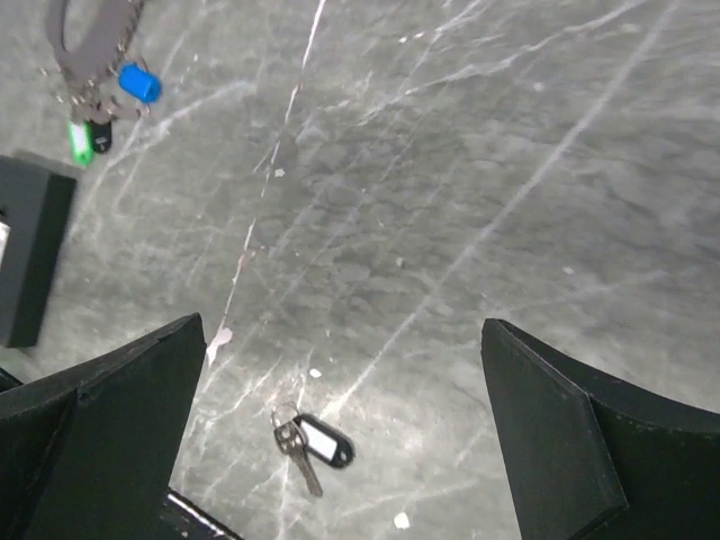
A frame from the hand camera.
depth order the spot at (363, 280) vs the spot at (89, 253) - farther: the spot at (89, 253)
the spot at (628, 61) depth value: 26.4 centimetres
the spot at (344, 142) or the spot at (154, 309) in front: the spot at (344, 142)
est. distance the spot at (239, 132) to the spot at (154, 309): 15.6 centimetres
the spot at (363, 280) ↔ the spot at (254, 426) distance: 13.3 centimetres
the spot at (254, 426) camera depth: 34.7 centimetres
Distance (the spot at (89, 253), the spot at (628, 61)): 42.5 centimetres
